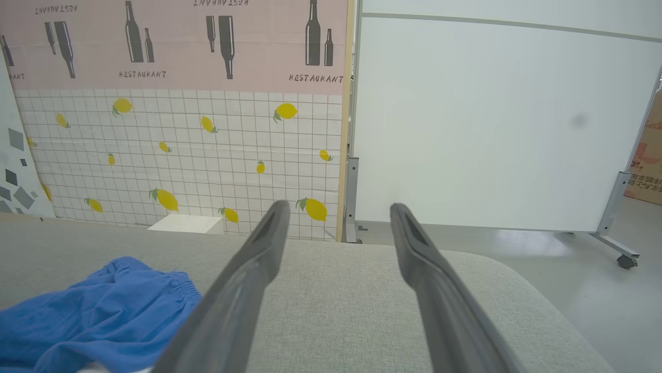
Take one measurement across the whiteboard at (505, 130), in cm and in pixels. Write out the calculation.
Physical size ≈ 76.7 cm
Edge pixels: (500, 227), (512, 26)
Size in pixels = √((512 - 500)² + (227 - 26)²) = 201 px
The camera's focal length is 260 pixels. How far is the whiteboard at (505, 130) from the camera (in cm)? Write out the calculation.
Depth = focal length × physical size / size in pixels = 260 × 76.7 / 201 = 99.2 cm
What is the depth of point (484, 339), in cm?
5.6
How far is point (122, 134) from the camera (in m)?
0.913
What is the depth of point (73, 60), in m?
0.832
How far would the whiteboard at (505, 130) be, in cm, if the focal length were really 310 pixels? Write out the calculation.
Depth = focal length × physical size / size in pixels = 310 × 76.7 / 201 = 118.3 cm
